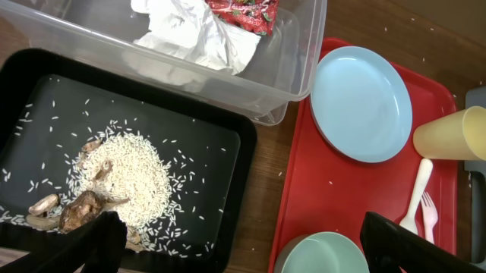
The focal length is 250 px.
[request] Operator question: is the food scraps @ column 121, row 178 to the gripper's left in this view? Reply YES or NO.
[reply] YES
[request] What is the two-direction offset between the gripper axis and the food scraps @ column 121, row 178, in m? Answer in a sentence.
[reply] Move the gripper 0.139m left and 0.093m down.
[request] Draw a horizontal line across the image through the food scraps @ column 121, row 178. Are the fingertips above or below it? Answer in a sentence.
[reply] In the image, the fingertips are below the food scraps @ column 121, row 178.
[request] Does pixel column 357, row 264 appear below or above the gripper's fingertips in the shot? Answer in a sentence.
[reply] In the shot, pixel column 357, row 264 is below the gripper's fingertips.
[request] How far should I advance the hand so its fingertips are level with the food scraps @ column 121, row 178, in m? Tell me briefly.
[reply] The food scraps @ column 121, row 178: 0.159m.
